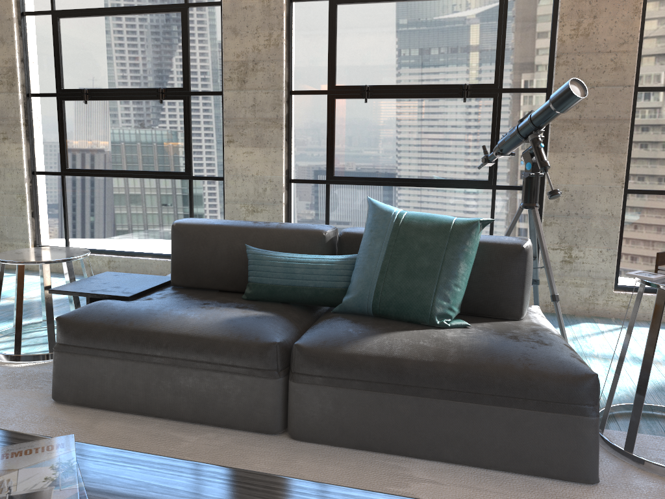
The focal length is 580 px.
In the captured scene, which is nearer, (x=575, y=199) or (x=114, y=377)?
(x=114, y=377)

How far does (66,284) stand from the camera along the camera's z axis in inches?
106

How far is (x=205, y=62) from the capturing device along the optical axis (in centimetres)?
424

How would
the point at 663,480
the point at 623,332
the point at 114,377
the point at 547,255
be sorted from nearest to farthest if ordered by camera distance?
the point at 663,480, the point at 114,377, the point at 547,255, the point at 623,332

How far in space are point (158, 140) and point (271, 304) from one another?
2.52 metres

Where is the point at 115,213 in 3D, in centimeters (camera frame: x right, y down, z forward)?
(-174, -29, 463)

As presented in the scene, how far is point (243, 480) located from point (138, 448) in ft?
2.93

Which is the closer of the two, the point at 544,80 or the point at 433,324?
the point at 433,324

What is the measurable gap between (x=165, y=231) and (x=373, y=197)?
168 cm

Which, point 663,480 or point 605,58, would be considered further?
point 605,58

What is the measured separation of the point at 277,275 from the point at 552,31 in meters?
2.46

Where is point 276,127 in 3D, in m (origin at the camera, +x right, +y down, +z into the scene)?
(-0.39, -0.87, 4.10)

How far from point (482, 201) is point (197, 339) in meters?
2.40

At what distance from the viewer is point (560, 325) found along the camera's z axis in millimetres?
2999

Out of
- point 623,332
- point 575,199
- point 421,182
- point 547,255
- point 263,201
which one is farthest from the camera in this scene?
point 263,201

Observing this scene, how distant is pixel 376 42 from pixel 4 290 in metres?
3.17

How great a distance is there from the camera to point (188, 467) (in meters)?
1.29

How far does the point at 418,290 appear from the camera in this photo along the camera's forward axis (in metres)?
2.14

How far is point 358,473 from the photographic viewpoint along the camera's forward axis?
1.84m

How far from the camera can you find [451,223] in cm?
223

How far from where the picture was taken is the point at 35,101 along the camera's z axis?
466cm

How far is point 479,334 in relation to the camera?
204cm

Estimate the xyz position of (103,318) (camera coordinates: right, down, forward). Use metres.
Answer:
(-0.91, 0.27, 2.28)
